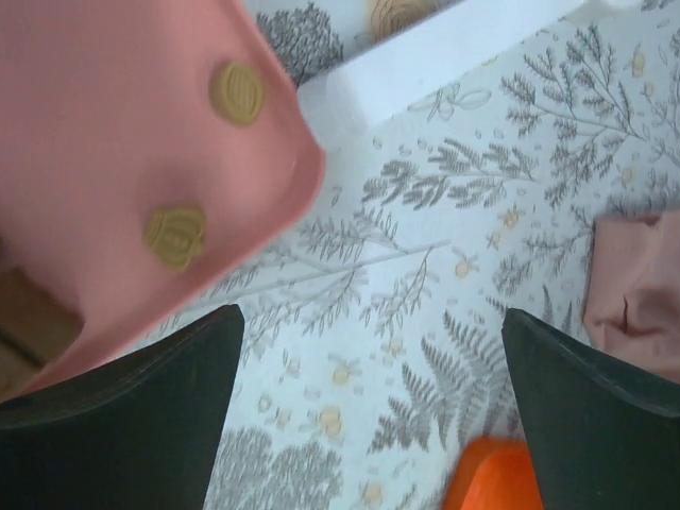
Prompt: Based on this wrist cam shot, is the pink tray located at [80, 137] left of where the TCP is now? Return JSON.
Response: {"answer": true}

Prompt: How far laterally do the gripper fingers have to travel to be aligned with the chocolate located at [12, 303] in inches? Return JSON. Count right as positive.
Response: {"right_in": -5.0}

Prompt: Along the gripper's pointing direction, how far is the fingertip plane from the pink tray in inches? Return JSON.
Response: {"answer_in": 2.6}

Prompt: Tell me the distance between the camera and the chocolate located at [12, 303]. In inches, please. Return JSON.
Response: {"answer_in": 6.3}

